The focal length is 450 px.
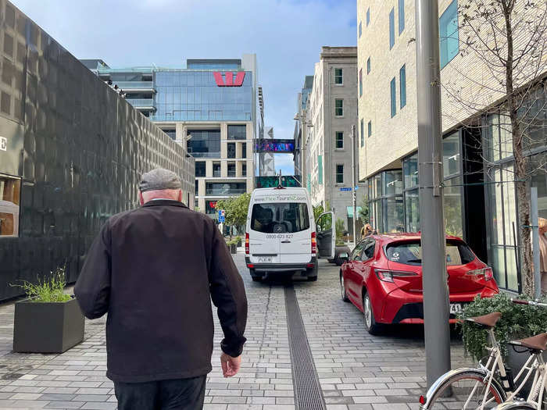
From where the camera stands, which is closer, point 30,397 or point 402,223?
point 30,397

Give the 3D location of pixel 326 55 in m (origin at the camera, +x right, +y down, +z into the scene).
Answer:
(5.21, -14.82, 44.94)

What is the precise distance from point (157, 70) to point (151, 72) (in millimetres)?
1203

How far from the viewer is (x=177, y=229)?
90.3 inches

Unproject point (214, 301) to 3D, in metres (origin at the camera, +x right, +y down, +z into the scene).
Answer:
(-0.32, 0.53, 2.48)

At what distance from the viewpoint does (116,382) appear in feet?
7.17

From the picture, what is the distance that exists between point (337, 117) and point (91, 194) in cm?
3481

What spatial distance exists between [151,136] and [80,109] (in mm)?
7700

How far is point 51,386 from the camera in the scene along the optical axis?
15.1 feet

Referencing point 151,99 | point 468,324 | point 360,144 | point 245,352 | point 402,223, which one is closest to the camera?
point 468,324

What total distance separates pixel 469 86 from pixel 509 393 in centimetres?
969

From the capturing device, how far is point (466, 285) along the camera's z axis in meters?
6.10

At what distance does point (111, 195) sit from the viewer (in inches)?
592

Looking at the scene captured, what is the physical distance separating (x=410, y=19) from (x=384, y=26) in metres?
3.98

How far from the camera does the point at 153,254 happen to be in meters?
2.23

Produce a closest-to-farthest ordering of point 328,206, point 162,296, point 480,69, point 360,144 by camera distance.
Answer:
point 162,296, point 480,69, point 360,144, point 328,206

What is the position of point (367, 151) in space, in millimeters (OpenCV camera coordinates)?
(4751, -2681, 22953)

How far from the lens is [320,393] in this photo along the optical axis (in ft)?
14.5

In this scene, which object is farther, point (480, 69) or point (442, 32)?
point (442, 32)

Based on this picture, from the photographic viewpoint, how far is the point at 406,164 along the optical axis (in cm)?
1744

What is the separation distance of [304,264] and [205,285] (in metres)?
9.76

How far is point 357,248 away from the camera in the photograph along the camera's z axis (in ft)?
28.0

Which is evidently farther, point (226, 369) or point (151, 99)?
point (151, 99)
